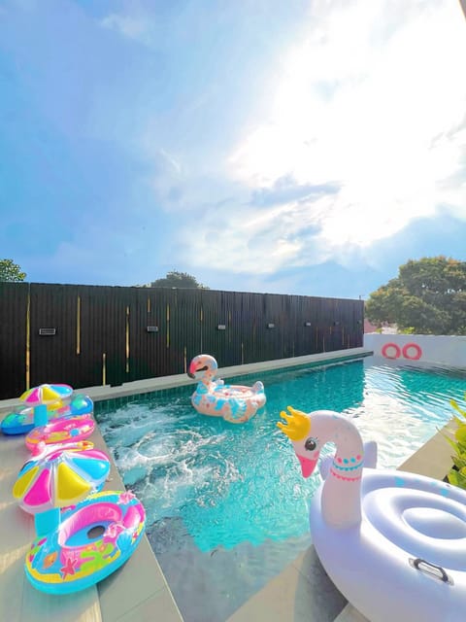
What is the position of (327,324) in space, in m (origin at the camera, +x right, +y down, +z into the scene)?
(4.56, 0.63, 11.53)

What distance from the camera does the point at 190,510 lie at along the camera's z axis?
7.88 feet

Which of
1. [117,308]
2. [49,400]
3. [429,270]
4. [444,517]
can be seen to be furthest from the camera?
[429,270]

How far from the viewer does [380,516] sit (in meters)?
1.41

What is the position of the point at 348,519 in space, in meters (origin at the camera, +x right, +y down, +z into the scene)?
(0.65, 1.17, 1.34)

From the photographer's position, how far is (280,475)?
2.92 meters

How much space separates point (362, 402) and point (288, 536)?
4185mm

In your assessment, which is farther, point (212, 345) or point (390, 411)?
point (212, 345)

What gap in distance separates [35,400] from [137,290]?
4002mm

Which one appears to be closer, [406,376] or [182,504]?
[182,504]

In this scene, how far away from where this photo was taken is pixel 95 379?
594cm

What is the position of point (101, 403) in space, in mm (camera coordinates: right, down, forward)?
(-2849, 2008, 5184)

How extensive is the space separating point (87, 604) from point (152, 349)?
222 inches

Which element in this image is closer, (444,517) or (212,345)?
(444,517)

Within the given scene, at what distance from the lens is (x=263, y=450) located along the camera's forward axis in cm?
344

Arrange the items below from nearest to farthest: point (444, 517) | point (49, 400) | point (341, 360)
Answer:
point (444, 517) < point (49, 400) < point (341, 360)

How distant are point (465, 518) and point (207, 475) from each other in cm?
237

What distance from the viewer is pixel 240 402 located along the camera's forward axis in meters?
4.16

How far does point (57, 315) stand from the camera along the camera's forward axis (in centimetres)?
553

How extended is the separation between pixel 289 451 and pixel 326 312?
29.9 ft

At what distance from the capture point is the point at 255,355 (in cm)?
895

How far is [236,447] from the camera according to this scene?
3.49 m

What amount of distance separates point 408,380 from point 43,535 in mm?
8894
